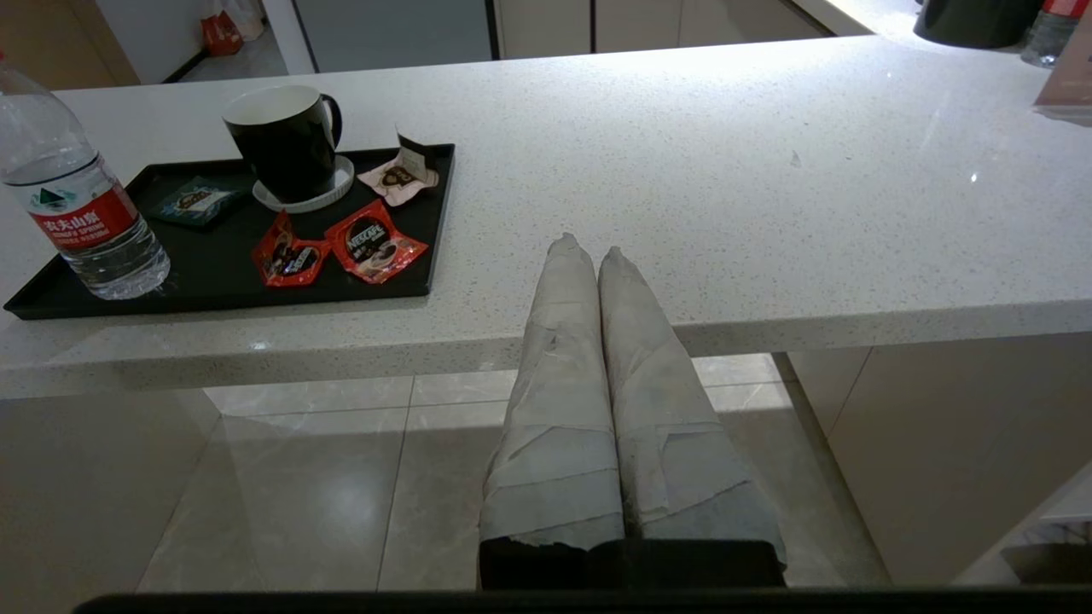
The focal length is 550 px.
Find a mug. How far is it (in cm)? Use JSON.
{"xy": [286, 135], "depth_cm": 48.7}
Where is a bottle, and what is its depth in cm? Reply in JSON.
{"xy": [66, 188], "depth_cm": 38.7}
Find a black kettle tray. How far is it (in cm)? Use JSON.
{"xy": [214, 282], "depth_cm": 45.4}
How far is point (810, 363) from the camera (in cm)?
126.3
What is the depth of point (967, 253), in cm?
44.1
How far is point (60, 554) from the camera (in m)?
0.955
